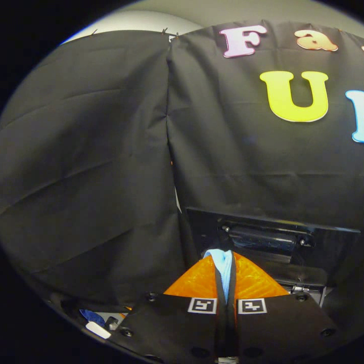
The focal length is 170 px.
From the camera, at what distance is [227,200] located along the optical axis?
2.569 ft

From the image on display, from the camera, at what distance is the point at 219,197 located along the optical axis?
791mm

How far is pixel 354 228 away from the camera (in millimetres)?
457

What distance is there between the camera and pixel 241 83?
61.1 cm

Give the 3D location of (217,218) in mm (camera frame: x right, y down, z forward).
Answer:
(69, 83, 316)

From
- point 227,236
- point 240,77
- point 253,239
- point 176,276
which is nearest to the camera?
point 253,239

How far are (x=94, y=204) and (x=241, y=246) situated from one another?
1.987 feet

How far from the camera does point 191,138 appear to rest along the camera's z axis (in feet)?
2.474

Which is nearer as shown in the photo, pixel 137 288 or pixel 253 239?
pixel 253 239

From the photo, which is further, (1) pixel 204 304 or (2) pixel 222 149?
(2) pixel 222 149

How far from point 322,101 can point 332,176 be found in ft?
1.321

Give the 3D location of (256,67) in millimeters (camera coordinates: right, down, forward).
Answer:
(292, -653, 555)

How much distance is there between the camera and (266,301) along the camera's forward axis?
0.051 m

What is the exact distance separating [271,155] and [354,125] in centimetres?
45.1

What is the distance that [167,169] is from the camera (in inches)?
31.10

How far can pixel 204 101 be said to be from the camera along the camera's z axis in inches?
27.34

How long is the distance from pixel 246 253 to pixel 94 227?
0.632 m
